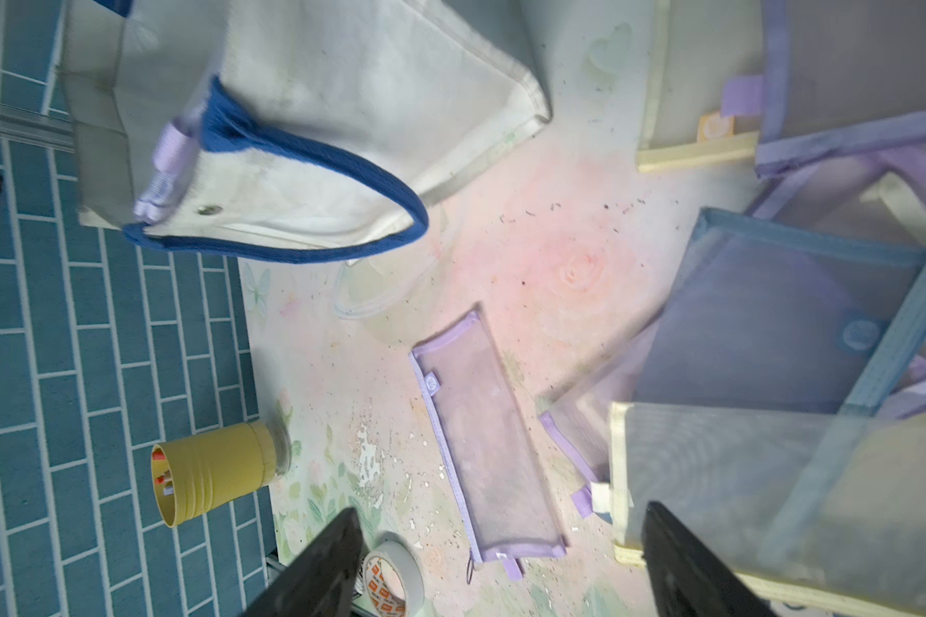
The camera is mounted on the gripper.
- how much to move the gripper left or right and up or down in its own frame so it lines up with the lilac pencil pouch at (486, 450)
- 0.9 centimetres to the left and 19.1 centimetres down
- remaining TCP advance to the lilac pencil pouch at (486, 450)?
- Around 21.0 centimetres
